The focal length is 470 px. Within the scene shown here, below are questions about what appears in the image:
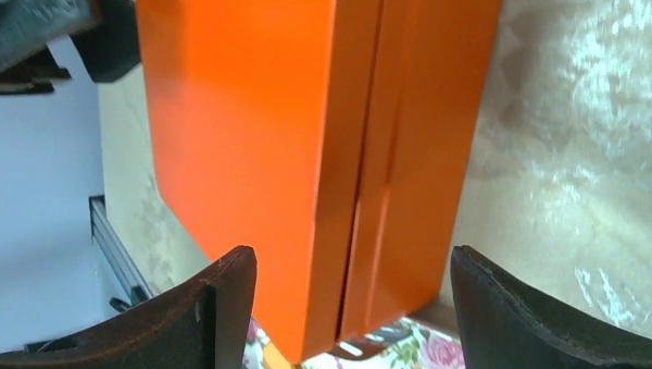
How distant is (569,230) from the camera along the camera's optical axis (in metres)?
0.168

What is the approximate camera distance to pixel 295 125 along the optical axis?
0.163 m

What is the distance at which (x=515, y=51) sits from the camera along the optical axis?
174mm

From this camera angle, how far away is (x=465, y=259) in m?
0.126

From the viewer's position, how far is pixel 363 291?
188mm

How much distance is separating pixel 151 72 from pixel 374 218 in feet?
0.594

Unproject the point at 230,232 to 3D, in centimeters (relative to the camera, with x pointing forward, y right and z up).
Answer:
(22.4, -4.4, -2.3)

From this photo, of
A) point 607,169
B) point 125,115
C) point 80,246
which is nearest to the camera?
point 607,169

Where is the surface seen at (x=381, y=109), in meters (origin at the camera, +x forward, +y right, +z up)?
(0.159, 0.019, 0.025)

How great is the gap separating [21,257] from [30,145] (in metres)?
0.188

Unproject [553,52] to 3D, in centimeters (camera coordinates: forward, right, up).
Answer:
(16.3, 8.0, 4.6)

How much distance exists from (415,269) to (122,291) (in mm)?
592

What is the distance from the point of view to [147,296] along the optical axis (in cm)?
60.2

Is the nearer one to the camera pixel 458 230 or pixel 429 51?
pixel 429 51

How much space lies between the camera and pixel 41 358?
0.062 metres

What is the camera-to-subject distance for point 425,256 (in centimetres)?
20.4

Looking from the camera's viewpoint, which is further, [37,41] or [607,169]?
[37,41]

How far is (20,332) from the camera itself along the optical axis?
31.18 inches

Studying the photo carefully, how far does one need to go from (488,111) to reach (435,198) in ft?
0.134

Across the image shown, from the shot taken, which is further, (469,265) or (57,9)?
(57,9)

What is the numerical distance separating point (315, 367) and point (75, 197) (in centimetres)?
56.8

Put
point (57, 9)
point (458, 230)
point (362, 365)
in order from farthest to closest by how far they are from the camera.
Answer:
point (362, 365) > point (57, 9) > point (458, 230)

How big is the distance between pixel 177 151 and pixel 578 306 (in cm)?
21.4
